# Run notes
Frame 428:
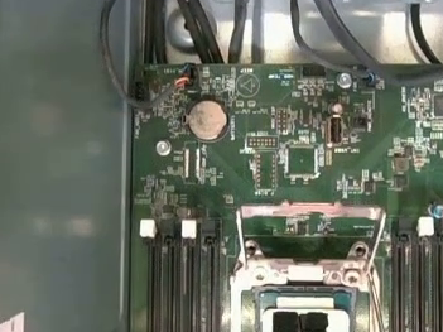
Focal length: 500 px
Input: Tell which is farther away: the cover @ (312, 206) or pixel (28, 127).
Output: The cover @ (312, 206).
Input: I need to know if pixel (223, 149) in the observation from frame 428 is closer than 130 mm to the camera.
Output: No.
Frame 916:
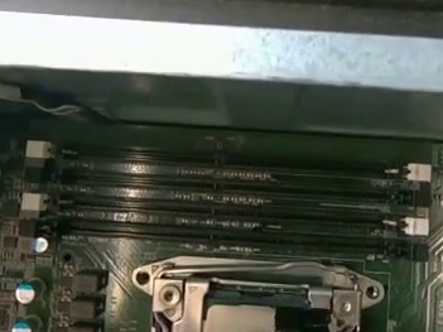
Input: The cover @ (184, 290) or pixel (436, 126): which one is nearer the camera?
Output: Pixel (436, 126).
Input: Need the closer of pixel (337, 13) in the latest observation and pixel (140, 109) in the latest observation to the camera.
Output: Pixel (337, 13) in the latest observation.
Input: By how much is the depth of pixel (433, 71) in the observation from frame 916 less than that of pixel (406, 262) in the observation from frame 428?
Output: 191 mm.
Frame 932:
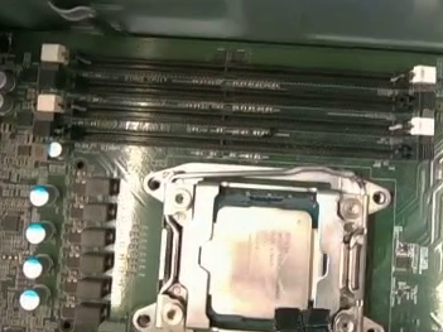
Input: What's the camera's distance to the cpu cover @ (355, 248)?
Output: 199 mm.
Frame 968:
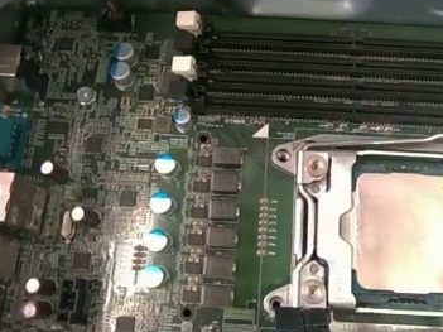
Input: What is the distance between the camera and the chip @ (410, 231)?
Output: 178 mm.
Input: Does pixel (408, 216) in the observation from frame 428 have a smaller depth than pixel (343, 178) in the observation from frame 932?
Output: No.
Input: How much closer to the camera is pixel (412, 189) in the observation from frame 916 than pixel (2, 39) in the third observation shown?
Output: 33 mm.
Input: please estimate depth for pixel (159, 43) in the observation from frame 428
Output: 280 mm.
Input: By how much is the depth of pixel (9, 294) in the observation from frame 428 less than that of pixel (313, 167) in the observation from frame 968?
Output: 30 mm.
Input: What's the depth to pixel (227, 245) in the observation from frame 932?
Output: 203 mm.
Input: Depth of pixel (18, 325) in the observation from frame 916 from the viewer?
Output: 206 mm.
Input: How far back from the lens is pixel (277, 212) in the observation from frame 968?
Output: 191 mm.
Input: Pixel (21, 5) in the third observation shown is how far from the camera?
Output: 197 mm.
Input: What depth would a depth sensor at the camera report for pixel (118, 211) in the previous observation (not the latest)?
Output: 215 mm.
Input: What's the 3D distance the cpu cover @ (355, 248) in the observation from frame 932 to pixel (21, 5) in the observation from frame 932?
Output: 161 mm.
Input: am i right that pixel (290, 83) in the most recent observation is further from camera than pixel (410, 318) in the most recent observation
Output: Yes.
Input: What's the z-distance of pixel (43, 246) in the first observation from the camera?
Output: 180 mm.
